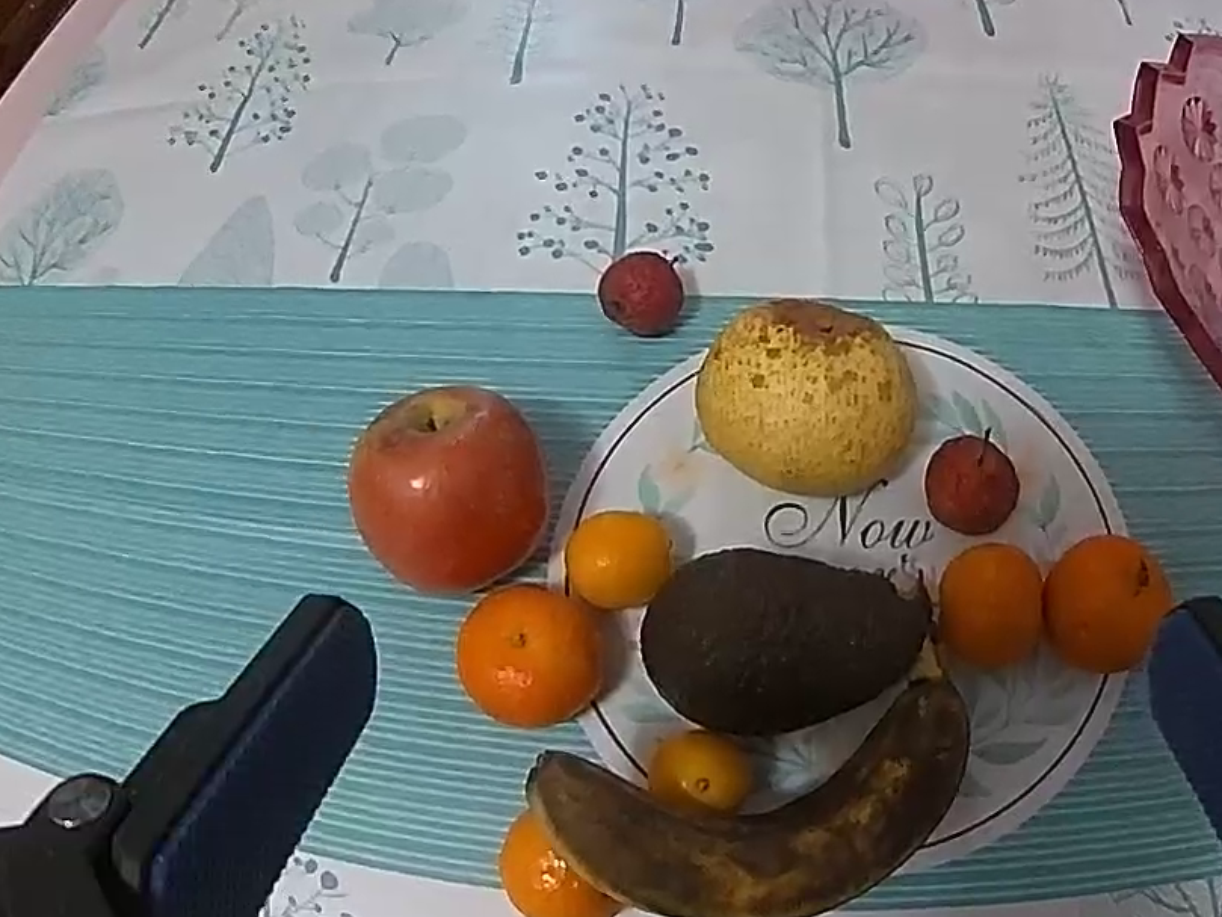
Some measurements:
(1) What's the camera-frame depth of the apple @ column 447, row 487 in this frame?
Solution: 26.9 cm
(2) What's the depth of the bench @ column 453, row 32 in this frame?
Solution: 47.2 cm
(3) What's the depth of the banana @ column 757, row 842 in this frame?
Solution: 22.1 cm
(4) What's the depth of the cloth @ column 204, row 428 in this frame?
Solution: 33.5 cm
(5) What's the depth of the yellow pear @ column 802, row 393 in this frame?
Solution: 28.3 cm
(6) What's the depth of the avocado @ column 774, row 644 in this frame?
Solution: 24.9 cm
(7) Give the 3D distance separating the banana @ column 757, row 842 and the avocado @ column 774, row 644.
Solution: 5.6 cm
